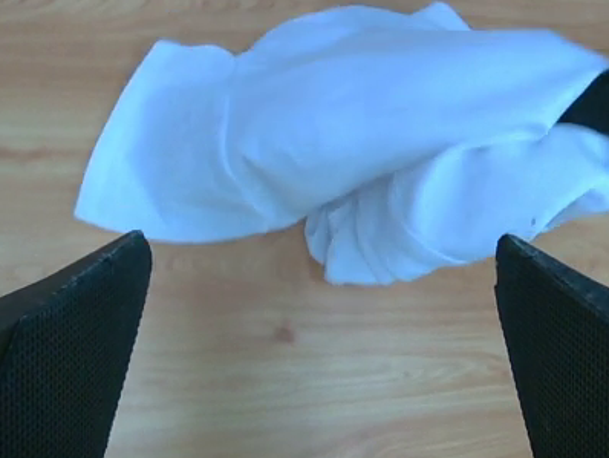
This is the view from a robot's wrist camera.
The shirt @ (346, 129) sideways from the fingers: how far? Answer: From here, 1.2 centimeters right.
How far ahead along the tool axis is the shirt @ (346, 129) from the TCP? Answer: Roughly 14.2 centimeters ahead of the tips.
